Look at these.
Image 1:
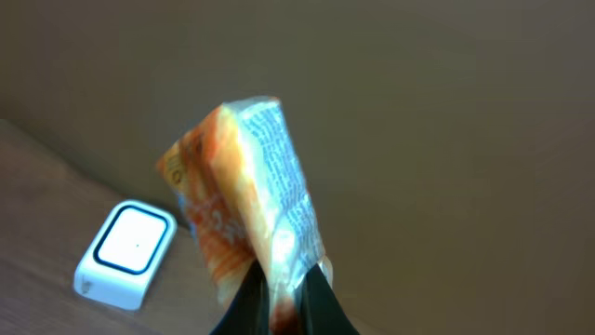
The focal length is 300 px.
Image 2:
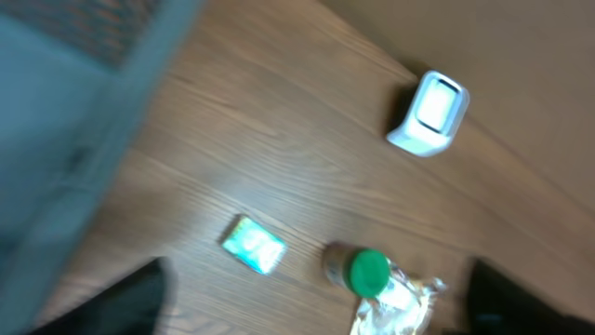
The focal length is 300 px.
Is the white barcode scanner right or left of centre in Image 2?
right

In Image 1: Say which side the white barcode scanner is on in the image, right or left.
left

